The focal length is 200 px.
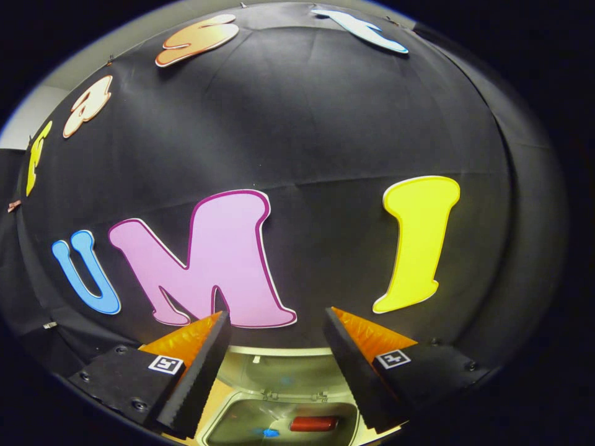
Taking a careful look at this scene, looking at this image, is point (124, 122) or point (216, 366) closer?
point (216, 366)

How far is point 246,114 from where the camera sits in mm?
241

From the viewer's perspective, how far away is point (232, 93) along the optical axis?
0.756 feet

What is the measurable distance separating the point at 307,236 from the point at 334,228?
0.04m

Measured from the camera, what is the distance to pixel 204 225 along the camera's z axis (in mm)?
275

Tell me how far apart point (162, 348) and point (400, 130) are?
372 millimetres

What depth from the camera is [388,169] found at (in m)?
0.26

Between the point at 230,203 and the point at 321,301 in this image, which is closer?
the point at 230,203

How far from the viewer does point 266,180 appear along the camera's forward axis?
0.868 feet

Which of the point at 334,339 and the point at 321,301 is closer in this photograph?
the point at 334,339

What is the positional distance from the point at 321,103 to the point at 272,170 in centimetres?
13.4

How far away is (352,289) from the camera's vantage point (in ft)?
1.03

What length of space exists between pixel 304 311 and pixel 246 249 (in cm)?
16.4

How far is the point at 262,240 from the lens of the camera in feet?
0.93

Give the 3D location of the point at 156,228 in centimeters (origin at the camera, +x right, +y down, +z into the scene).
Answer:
(-23.3, 0.8, 27.5)

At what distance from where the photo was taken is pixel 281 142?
9.91 inches

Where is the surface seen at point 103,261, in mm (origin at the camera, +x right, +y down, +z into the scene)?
(-436, 96, 284)
